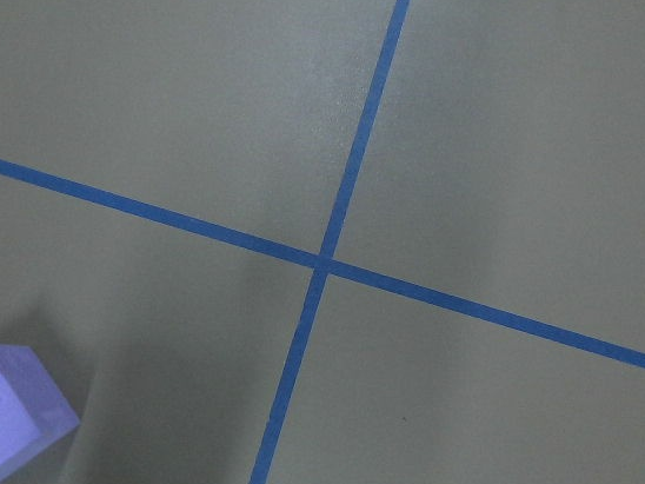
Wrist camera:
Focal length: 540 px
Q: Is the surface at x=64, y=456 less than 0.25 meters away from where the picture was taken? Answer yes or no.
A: no
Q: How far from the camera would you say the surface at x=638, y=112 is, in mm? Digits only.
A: 411
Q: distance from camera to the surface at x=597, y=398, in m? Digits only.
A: 0.370
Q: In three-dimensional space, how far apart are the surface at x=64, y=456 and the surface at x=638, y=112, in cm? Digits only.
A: 47.1
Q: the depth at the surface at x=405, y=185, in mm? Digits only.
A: 389
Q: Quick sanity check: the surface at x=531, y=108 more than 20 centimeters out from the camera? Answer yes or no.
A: yes
